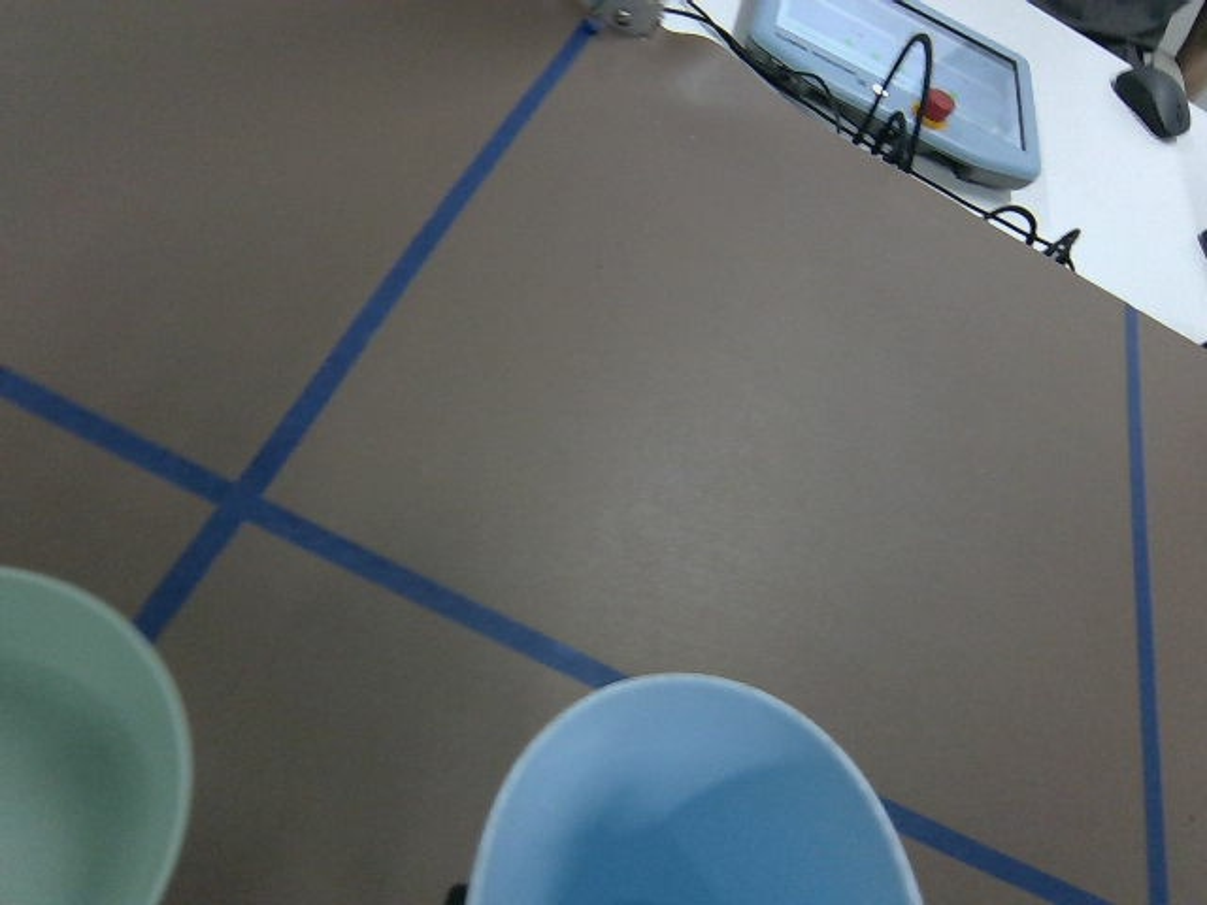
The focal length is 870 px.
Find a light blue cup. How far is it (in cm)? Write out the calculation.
Position in the image: (676, 790)
Endpoints: (502, 789), (870, 789)
Size in pixels = 870 - 502 = 368 px
True size ≈ 7.3 cm
Depth = focal length × true size / size in pixels = 870 × 7.3 / 368 = 17.3 cm
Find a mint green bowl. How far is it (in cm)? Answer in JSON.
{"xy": [95, 726], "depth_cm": 23.9}
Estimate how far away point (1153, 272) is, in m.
0.828
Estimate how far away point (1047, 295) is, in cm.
54.7
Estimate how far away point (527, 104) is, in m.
0.458
